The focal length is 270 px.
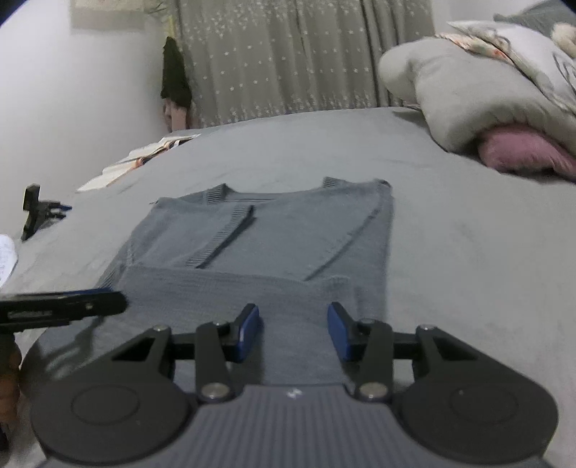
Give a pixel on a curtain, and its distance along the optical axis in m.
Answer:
[288,58], 1.868 m

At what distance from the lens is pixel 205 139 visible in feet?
3.419

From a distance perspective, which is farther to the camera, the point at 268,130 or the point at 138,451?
the point at 268,130

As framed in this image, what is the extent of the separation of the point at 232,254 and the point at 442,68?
593mm

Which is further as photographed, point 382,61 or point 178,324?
point 382,61

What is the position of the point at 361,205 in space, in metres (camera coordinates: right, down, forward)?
(0.072, -0.046, 0.281)

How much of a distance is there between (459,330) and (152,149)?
4.343 feet

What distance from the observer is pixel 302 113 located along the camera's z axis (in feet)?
4.037

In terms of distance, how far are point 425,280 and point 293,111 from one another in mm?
2296

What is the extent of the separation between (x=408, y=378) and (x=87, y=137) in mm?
2198

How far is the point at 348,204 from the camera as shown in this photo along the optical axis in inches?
11.33

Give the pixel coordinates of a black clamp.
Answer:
(36, 212)

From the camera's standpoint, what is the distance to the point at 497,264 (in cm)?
18.1

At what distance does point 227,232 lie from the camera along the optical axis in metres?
0.276

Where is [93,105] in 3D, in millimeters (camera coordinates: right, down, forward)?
(-1505, -1074, 1373)

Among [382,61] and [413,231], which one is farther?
[382,61]

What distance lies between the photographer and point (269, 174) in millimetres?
454

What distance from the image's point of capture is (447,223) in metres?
0.245

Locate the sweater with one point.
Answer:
[274, 245]

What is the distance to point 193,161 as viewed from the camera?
0.696 m
